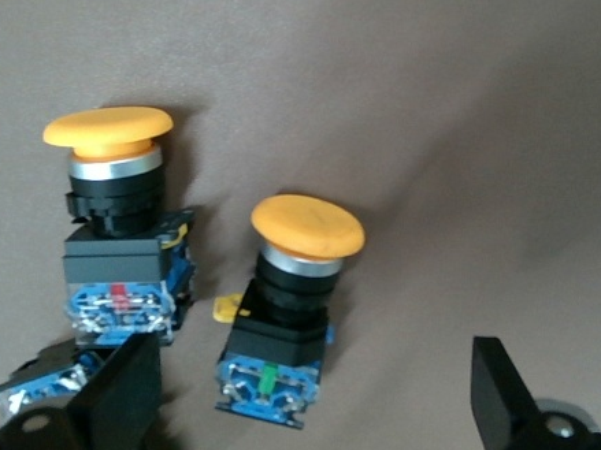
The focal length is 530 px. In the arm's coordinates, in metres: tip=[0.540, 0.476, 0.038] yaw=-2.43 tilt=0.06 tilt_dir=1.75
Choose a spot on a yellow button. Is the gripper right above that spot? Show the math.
Yellow button: at (311, 227)
Where the gripper would land: (325, 315)
Offset right in the image ≈ -0.003 m
Offset up in the image ≈ 0.033 m
Image right, in the arm's axes = (cos(yaw), sin(yaw)) = (cos(-2.43), sin(-2.43)) = (-0.757, -0.653)
Image up, in the arm's axes = (-sin(yaw), cos(yaw)) = (0.653, -0.757)
Move = offset right * image right + offset up * image up = -0.003 * (-0.757, -0.653) + 0.033 * (0.653, -0.757) = (0.024, -0.023) m
Target = tip + move = (0.540, 0.476) + (0.024, -0.023) = (0.564, 0.453) m
Distance to move = sqrt(0.024^2 + (-0.023)^2) = 0.033 m
Lined up (within 0.02 m)? 0.033 >= 0.02, so no
